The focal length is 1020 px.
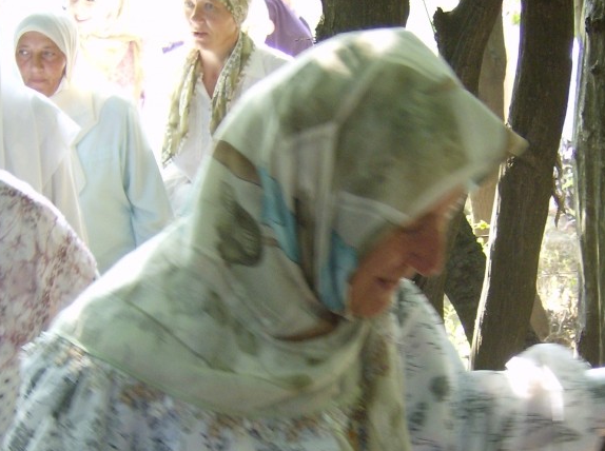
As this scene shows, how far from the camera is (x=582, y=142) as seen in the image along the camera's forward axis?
3180 mm

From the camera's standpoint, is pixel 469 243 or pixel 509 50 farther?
pixel 509 50

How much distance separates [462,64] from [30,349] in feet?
6.13

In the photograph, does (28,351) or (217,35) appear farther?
(217,35)

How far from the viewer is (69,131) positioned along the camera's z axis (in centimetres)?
412

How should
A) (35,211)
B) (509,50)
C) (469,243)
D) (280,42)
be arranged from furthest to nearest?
(509,50), (280,42), (469,243), (35,211)

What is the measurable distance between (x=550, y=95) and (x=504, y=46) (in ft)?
11.1

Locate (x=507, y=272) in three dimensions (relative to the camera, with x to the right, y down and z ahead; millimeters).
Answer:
(697, 159, 3443)

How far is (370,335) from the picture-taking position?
1.62 m

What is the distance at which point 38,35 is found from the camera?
15.4 feet

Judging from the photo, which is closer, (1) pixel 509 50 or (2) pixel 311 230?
(2) pixel 311 230

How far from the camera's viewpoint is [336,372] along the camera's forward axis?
4.89 feet

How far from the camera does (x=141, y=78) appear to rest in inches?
239

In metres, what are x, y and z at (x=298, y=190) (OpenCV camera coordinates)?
(0.00, -0.05, 1.33)

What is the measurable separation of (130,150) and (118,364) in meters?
3.18

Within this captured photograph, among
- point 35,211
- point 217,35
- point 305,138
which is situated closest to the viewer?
point 305,138

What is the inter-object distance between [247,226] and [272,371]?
206 millimetres

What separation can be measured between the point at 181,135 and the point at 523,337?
81.1 inches

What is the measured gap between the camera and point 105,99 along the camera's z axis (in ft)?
15.0

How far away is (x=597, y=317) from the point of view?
339 cm

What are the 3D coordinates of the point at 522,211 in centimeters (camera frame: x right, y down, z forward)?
(75, -5, 345)

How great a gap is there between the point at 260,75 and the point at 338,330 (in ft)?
11.4

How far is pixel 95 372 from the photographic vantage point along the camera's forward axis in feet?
4.51
